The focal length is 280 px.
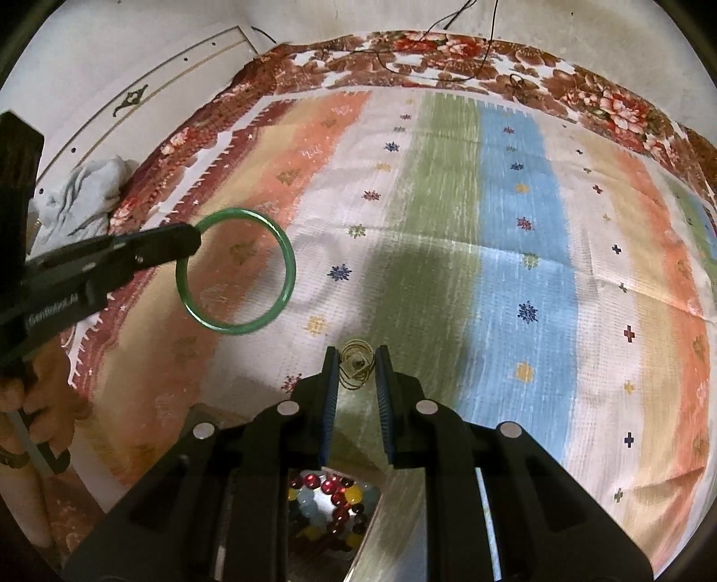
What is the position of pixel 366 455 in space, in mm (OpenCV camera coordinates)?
(6, 132, 191)

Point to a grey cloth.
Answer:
[85,197]

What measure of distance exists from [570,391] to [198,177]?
2.086 ft

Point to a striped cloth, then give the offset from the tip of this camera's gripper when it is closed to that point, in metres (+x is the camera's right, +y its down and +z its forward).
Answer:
[516, 251], offset (0.168, -0.078, 0.130)

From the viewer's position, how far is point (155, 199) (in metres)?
0.419

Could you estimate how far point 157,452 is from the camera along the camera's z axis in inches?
7.58

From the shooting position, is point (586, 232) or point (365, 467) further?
point (586, 232)

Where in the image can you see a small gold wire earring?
[356, 365]

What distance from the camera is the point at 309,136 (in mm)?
422

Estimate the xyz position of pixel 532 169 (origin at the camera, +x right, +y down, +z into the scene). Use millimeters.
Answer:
(255, -177, 317)

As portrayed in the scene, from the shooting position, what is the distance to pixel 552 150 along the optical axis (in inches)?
13.28

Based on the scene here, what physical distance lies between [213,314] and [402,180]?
279 millimetres

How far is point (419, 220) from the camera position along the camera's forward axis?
297 mm

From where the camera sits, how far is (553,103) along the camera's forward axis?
42.7 cm

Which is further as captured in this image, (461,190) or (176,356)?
(461,190)

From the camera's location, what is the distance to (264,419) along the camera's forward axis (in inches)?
2.89

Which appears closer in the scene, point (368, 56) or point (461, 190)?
point (461, 190)

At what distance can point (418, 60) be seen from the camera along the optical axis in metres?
0.550

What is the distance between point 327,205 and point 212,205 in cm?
19.7

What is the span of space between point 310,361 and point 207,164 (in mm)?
459
